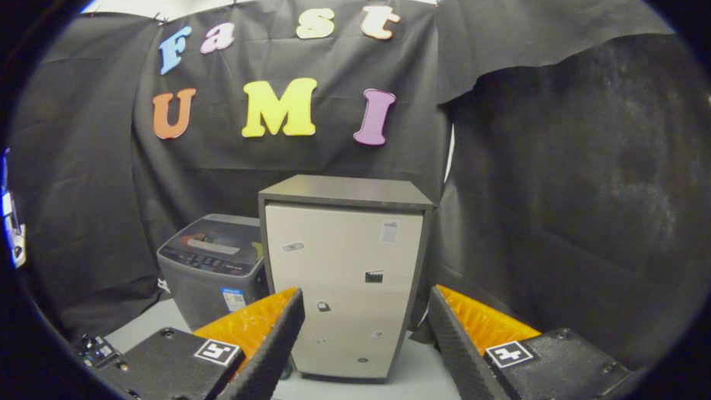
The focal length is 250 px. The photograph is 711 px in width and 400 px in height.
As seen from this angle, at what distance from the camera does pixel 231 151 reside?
1.084 meters

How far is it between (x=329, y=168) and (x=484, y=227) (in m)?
0.730

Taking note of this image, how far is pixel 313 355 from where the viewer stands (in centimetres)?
68.3

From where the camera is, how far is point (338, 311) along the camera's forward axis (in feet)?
1.994

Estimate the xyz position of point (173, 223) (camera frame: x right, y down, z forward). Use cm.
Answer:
(-110.8, 17.2, 118.3)

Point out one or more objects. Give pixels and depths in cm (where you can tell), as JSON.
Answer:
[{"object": "tall beige cabinet", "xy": [344, 284], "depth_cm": 57.8}, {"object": "pale floor", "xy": [411, 391]}, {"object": "small grey top-loading washing machine", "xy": [214, 265], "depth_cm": 58.9}]

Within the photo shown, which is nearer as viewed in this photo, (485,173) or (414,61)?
(485,173)

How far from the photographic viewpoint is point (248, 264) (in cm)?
62.0

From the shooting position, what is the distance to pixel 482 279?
79.4 centimetres

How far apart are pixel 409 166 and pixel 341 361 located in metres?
0.977

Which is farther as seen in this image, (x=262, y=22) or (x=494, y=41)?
(x=262, y=22)

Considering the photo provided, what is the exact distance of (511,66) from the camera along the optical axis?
0.412 m

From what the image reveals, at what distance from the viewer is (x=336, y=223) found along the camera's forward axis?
20.77 inches

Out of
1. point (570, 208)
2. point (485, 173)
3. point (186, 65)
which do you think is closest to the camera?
point (570, 208)

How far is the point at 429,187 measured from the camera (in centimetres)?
107.4

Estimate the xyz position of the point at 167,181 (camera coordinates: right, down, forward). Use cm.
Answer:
(-108.8, -11.0, 110.2)

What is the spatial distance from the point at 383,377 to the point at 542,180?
0.979m

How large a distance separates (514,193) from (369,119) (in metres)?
0.723
